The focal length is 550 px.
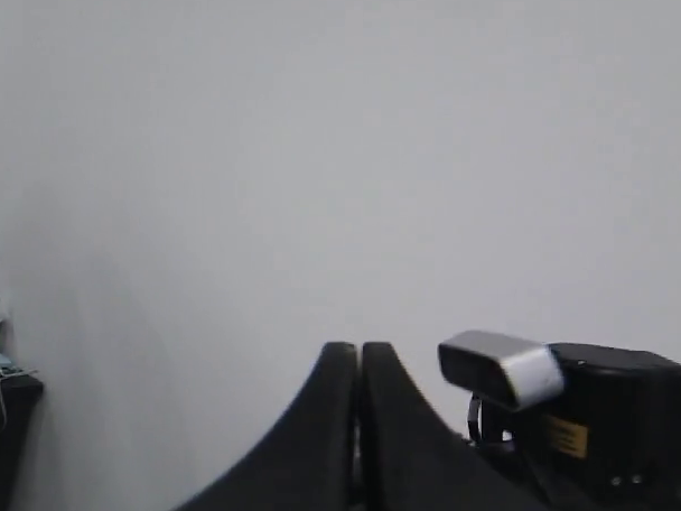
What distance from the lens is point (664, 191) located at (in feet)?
1.751

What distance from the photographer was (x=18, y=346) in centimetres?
126.4

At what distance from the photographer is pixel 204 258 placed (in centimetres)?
84.7

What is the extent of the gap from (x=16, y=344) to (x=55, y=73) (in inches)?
24.69

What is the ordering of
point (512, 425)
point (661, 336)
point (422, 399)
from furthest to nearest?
1. point (661, 336)
2. point (512, 425)
3. point (422, 399)

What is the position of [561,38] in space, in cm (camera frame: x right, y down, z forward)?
(23.5, -23.0, 57.9)

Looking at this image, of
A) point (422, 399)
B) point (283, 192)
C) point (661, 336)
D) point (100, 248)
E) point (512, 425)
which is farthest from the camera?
point (100, 248)

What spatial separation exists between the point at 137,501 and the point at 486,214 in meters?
0.853

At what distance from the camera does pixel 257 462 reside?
7.5 cm

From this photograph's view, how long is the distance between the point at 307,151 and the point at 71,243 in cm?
58.6

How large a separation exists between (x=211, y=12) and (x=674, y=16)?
1.978 ft

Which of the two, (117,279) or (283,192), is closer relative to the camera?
(283,192)

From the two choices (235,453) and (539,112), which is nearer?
(539,112)

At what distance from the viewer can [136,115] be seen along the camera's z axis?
90.3cm

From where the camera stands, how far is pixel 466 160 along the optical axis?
24.76 inches

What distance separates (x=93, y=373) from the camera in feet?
3.672

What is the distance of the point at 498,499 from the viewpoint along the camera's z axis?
0.067 metres

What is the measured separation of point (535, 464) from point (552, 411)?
2.5 centimetres

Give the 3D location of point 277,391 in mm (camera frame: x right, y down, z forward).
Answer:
(-89, 191, 792)

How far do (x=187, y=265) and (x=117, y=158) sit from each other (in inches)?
9.38

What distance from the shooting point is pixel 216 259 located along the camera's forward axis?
0.832 m

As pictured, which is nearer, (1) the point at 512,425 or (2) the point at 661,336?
(1) the point at 512,425

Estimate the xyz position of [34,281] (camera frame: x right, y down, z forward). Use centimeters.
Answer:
(-65.9, 5.6, 121.3)
